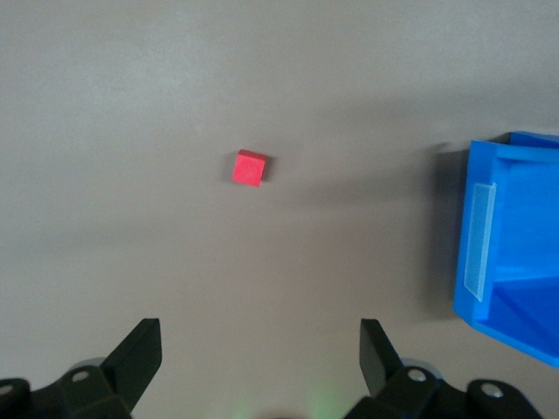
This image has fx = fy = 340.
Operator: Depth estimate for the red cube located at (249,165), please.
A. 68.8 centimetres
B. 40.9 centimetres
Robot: B
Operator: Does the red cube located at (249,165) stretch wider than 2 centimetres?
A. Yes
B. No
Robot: A
